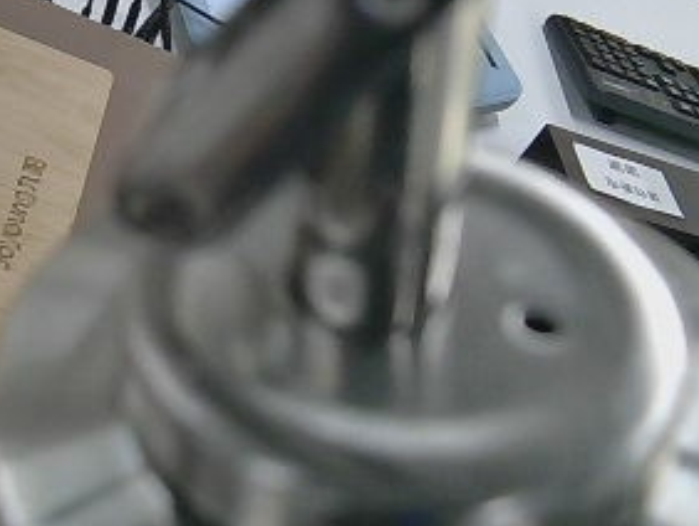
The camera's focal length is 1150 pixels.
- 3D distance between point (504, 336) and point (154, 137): 1.8 inches
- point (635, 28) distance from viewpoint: 47.7 inches
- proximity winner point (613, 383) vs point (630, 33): point (613, 383)
